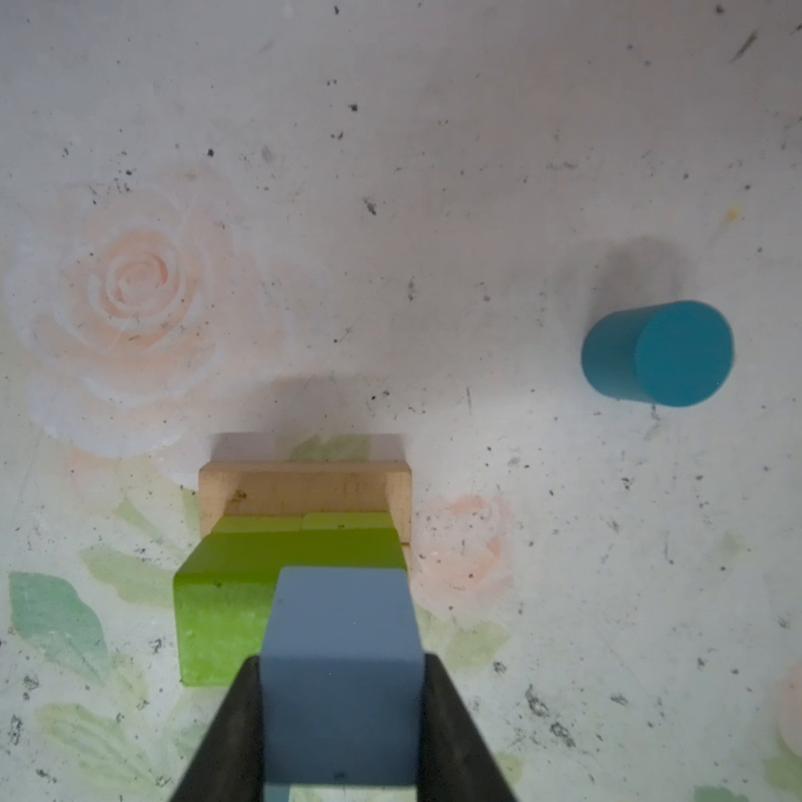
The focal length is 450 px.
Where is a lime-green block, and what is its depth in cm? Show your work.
Pixel: (236, 522)
Endpoints: (216, 524), (302, 523)
Apparent size = √((302 − 216)² + (524 − 523)²) = 86 px
Physical size ≈ 2.9 cm
Depth = focal length × physical size ÷ apparent size = 450 × 2.9 ÷ 86 = 15.2 cm
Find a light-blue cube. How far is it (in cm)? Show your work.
Pixel: (343, 658)
Endpoints: (261, 674), (423, 678)
Apparent size = √((423 − 261)² + (678 − 674)²) = 162 px
Physical size ≈ 3.0 cm
Depth = focal length × physical size ÷ apparent size = 450 × 3.0 ÷ 162 = 8.3 cm
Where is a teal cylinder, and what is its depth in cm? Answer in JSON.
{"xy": [655, 352], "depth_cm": 13.4}
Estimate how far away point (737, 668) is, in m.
0.18
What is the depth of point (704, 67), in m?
0.15
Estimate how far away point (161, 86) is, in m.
0.15
